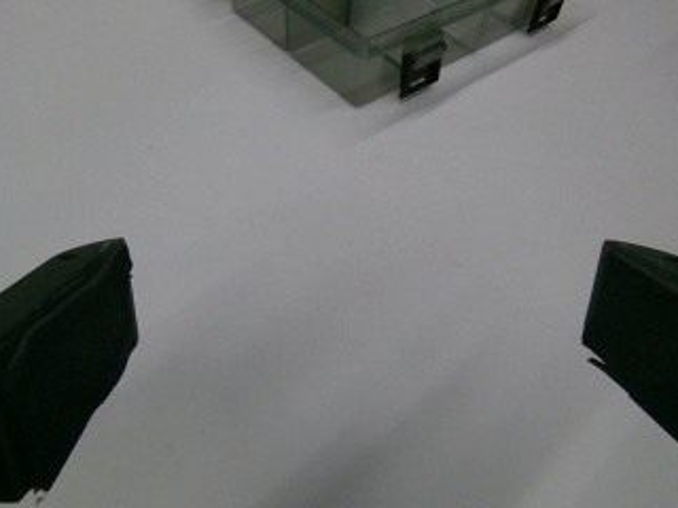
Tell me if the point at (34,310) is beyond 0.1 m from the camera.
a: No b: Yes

a: No

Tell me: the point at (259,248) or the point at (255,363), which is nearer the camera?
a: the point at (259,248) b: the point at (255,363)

b: the point at (255,363)

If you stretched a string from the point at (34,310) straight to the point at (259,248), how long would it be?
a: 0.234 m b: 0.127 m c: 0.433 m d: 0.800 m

b: 0.127 m

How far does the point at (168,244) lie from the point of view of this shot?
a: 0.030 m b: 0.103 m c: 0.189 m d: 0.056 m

c: 0.189 m

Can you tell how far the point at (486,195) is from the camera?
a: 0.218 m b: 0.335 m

a: 0.218 m

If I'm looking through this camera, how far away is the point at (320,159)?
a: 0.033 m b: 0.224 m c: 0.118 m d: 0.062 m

b: 0.224 m

